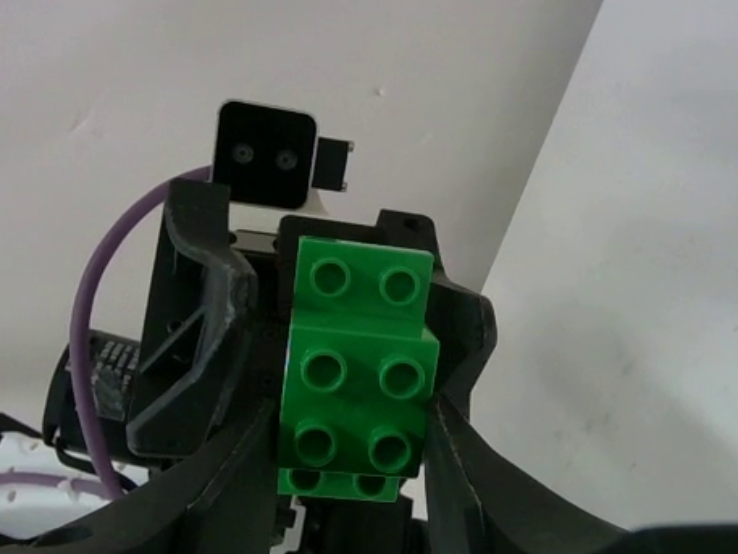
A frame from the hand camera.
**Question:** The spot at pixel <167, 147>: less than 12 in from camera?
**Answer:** nope

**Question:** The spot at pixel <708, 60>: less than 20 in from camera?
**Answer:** yep

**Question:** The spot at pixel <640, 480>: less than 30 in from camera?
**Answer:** yep

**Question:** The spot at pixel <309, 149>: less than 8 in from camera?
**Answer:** nope

